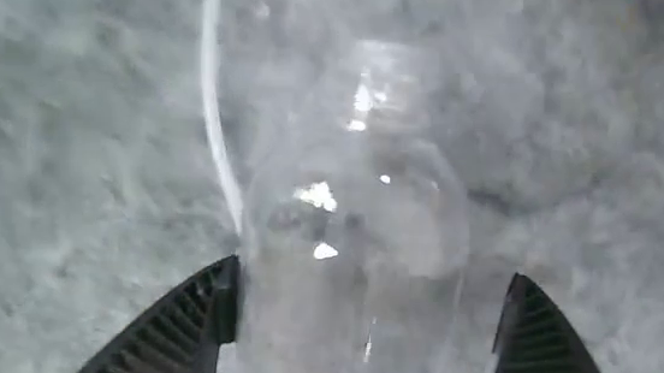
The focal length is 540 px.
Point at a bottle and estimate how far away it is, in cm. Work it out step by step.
Location: (354, 255)
Opposite edges: (241, 257), (465, 264)
Apparent size = √((465 − 241)² + (264 − 257)²) = 224 px
Physical size ≈ 5.1 cm
Depth = focal length × physical size / apparent size = 540 × 5.1 / 224 = 12.3 cm
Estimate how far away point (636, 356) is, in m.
0.13
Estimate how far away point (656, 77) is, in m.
0.11
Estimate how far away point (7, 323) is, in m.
0.14
